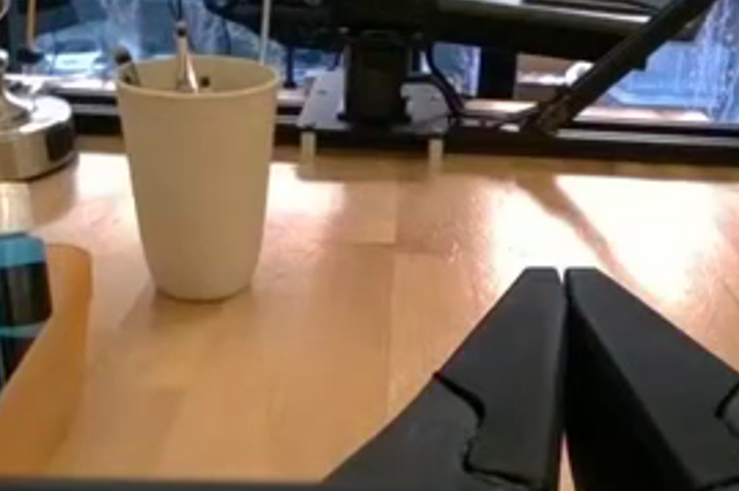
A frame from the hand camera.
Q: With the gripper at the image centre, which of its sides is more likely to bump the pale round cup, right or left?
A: left
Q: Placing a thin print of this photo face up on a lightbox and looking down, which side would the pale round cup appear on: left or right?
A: left
